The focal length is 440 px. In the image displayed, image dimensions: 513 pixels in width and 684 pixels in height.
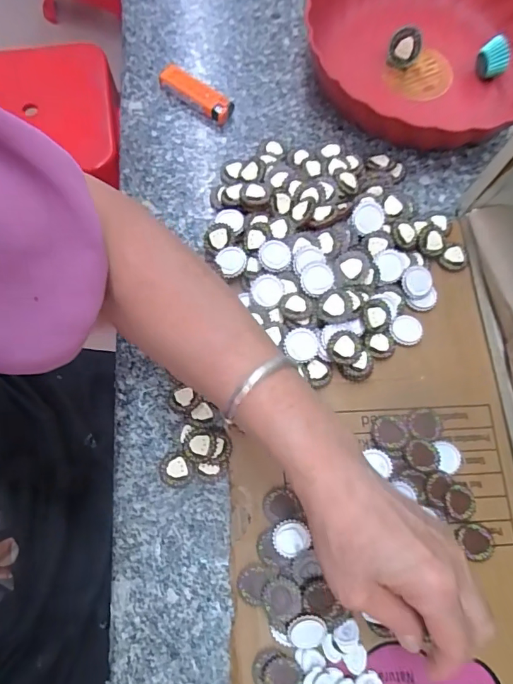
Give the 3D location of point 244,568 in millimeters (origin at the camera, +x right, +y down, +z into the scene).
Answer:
(-9, 171, 307)

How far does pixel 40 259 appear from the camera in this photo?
0.22 metres

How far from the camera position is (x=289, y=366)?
0.26 metres

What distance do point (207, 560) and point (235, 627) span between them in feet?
0.17

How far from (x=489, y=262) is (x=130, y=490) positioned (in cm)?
35.5

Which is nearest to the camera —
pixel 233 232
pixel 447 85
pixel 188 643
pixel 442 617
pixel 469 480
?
pixel 442 617

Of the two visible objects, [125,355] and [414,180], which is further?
[414,180]

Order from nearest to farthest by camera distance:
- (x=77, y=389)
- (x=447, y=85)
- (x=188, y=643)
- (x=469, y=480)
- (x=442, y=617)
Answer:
1. (x=442, y=617)
2. (x=188, y=643)
3. (x=469, y=480)
4. (x=77, y=389)
5. (x=447, y=85)

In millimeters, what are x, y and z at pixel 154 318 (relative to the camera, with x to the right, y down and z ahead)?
(-59, -11, 252)

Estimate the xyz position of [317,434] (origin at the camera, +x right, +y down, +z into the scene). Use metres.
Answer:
(0.033, 0.054, 0.246)

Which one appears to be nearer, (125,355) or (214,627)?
(214,627)

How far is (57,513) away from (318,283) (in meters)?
0.30

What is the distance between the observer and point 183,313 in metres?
0.25

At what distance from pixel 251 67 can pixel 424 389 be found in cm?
37.7

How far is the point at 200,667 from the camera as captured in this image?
0.926 ft

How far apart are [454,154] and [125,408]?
0.40 meters

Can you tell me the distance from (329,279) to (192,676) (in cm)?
32.6

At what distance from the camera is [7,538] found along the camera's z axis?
12.29 inches

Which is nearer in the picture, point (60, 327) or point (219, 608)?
point (60, 327)

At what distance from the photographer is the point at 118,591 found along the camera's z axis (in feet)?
0.98

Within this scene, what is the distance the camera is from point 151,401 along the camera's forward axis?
0.36 m

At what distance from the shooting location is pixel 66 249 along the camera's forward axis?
22.3 centimetres

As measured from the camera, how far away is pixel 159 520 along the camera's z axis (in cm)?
32.3
